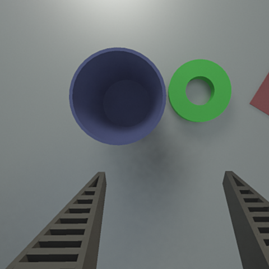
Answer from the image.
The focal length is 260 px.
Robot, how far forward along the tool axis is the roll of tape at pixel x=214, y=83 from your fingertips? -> 16.3 cm
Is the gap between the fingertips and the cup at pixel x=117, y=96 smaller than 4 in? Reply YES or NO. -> NO
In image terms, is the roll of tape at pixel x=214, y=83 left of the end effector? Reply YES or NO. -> NO
